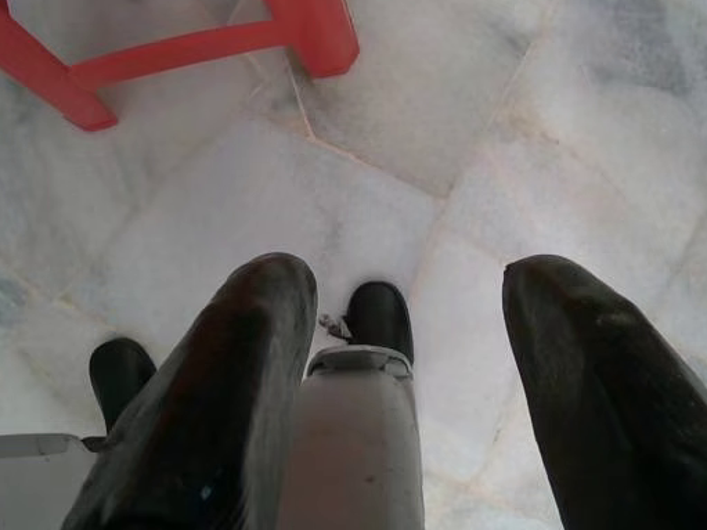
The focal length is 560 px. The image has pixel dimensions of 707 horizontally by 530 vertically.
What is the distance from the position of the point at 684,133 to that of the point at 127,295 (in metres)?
0.69

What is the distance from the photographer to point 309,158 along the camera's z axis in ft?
2.14

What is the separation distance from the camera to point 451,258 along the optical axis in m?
0.65

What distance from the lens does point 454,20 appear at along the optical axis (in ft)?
2.10

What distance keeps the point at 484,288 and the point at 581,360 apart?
59.5cm

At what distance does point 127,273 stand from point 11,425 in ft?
0.74

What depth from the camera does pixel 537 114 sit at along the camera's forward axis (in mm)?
641

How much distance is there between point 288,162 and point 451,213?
0.20 metres

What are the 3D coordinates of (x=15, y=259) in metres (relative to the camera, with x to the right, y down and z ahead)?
(-0.397, -0.007, 0.672)

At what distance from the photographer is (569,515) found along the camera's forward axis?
0.07 meters

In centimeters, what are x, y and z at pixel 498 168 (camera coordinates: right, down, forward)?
(17.1, -11.4, 64.4)

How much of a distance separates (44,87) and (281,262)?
0.55 metres

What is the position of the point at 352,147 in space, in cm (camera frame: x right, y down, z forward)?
(-0.2, -13.9, 65.0)

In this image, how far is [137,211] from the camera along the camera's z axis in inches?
26.13

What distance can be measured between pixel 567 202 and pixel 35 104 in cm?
64.1

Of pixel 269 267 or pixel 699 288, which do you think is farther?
pixel 699 288

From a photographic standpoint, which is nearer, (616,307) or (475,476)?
(616,307)

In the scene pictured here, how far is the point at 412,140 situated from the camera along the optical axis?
647 mm

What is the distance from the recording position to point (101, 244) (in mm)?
667

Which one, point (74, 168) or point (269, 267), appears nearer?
point (269, 267)

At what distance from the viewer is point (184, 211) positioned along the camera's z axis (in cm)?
66.1
